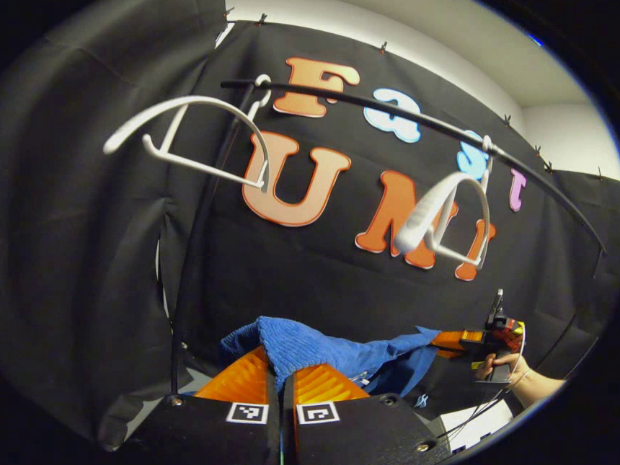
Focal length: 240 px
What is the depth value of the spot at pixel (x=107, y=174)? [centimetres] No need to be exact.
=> 40
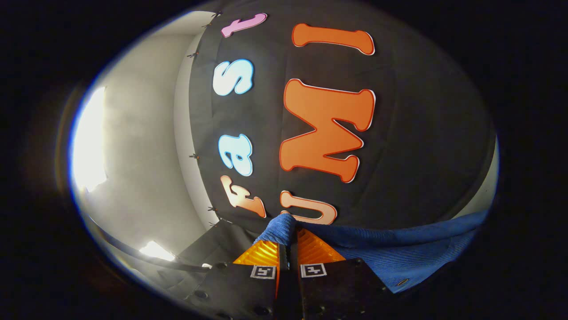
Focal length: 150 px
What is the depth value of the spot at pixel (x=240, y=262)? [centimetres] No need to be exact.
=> 7
